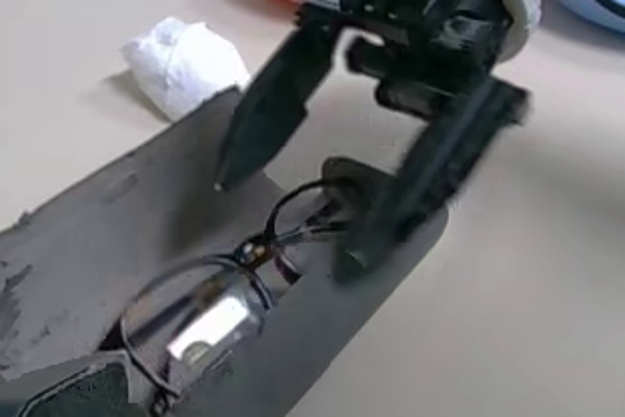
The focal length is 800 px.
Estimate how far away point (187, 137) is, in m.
0.307
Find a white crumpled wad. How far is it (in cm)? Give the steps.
Position in the image: (185, 61)
Edge pixels: (137, 87), (228, 41)
Span in the image = √((228 − 137)² + (87 − 41)²) = 102 px
Physical span ≈ 5.7 cm
Depth = focal length × physical span ÷ span in the image = 800 × 5.7 ÷ 102 = 44.7 cm
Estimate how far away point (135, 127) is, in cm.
40.0
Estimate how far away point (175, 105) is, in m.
0.403
